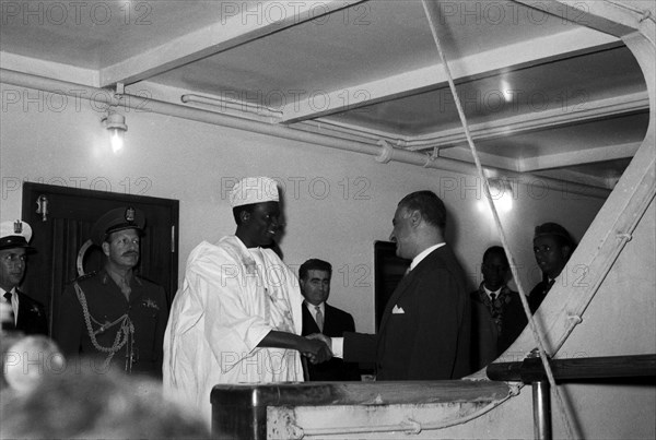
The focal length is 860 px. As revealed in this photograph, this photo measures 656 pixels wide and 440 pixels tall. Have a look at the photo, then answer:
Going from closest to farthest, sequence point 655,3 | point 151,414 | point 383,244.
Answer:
1. point 151,414
2. point 655,3
3. point 383,244

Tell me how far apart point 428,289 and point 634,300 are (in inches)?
28.8

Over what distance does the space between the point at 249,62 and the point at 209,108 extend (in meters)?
0.90

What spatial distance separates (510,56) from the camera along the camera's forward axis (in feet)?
21.2

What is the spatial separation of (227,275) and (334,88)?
3755 mm

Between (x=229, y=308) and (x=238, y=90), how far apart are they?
3.74m

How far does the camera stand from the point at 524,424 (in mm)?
2285

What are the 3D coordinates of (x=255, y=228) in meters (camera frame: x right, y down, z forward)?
(-0.36, 0.04, 4.27)

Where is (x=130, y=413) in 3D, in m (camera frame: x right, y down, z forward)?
(-0.20, 0.20, 0.88)

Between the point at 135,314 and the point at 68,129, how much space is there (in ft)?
5.84

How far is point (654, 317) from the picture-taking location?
2.91 metres

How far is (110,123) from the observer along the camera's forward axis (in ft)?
21.3

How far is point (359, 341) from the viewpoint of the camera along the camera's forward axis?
3.69m

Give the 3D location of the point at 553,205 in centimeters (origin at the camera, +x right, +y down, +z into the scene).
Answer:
(314, -20, 1200)

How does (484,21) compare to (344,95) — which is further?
(344,95)

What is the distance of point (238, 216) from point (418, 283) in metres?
1.39

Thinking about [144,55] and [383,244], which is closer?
[144,55]

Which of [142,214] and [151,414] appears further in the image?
[142,214]

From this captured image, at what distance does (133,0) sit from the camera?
5309 mm

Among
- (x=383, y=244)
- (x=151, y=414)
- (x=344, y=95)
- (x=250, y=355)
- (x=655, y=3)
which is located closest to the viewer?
(x=151, y=414)

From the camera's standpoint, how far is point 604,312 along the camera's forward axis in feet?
8.68

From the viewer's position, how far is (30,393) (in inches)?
33.4

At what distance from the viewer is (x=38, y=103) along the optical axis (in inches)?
247
